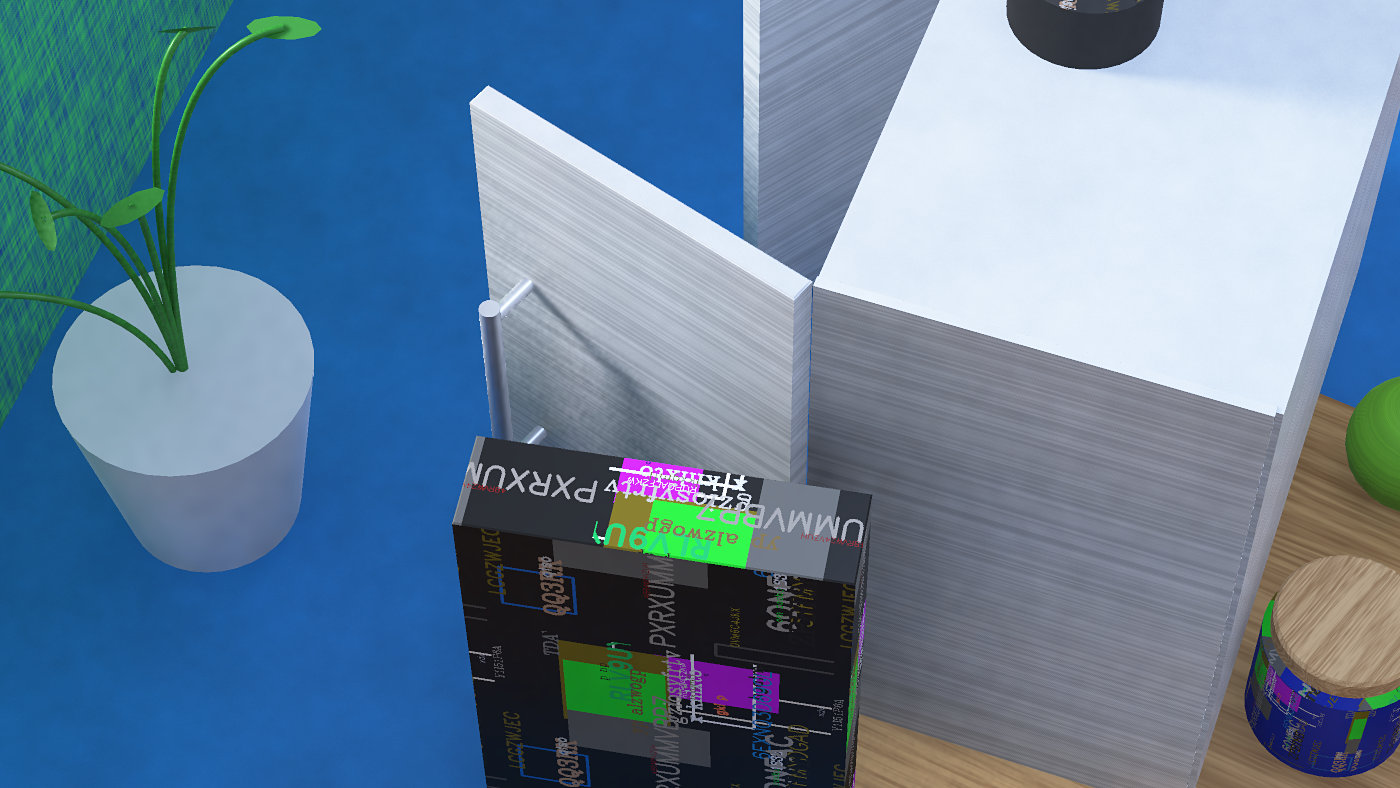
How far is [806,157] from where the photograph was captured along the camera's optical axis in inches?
71.65

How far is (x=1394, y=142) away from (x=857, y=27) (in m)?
0.42

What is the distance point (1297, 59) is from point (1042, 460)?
0.23 meters

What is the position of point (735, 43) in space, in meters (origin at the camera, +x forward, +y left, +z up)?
(2.049, -0.023, 0.226)

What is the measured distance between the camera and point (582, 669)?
5.175 ft

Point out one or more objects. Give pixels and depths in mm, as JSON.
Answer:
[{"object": "box", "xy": [659, 622], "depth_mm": 1527}]

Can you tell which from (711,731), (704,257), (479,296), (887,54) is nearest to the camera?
(704,257)

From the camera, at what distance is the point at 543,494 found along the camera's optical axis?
149.9 cm

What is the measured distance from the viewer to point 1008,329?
1.45 m

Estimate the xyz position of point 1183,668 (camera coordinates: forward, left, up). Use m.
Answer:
(1.604, -0.244, -0.139)

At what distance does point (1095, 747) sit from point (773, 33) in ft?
1.38

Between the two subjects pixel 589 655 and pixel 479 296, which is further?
pixel 479 296

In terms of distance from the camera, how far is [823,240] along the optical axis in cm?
189.6

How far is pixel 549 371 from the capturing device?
166.9 cm

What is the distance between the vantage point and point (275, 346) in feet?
5.74

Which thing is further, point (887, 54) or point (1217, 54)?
point (887, 54)

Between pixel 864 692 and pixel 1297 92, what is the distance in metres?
0.42

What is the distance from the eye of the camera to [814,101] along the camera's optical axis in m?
1.78
